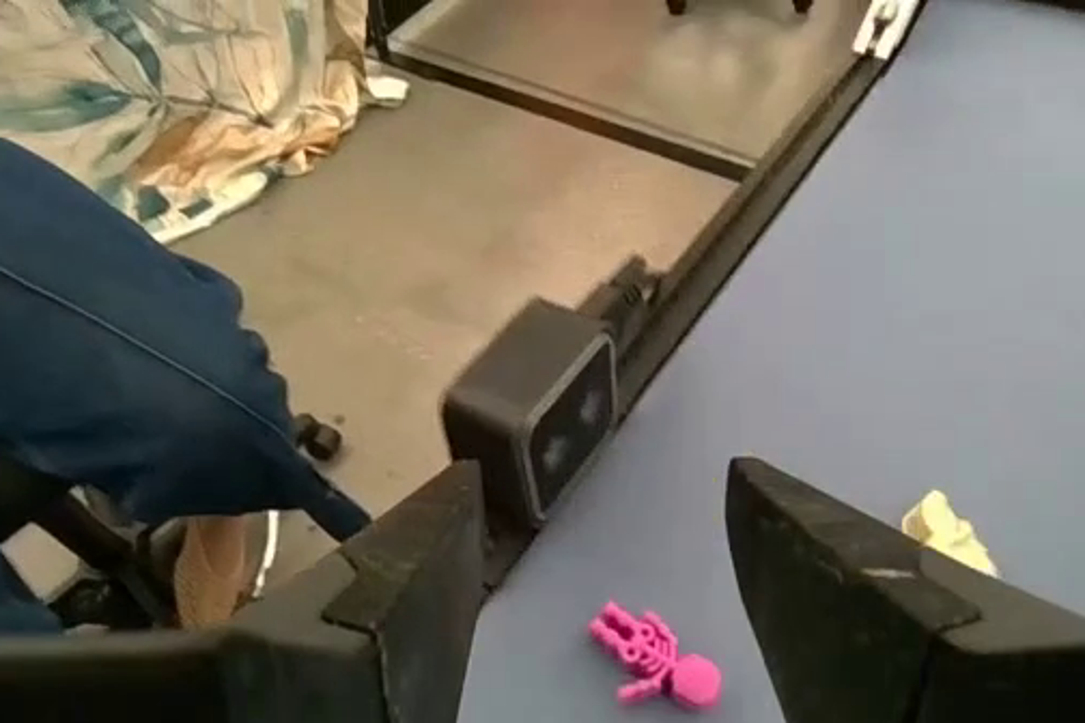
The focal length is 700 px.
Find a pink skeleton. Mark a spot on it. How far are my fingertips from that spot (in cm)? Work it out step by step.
Where the fingertips would meet: at (608, 509), depth ~ 10.9 cm
Pink skeleton: at (638, 642), depth ~ 17.6 cm
Ahead = object depth - fingertip depth = 17.6 - 10.9 = 6.7 cm
Right of the fingertips ~ 1.4 cm
Down from the fingertips ~ 4.5 cm
Distance = sqrt(ahead**2 + right**2 + down**2) = sqrt(6.7**2 + 1.4**2 + 4.5**2) = 8.2 cm
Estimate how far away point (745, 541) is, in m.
0.098
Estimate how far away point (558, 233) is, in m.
1.568
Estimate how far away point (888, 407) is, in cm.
23.2
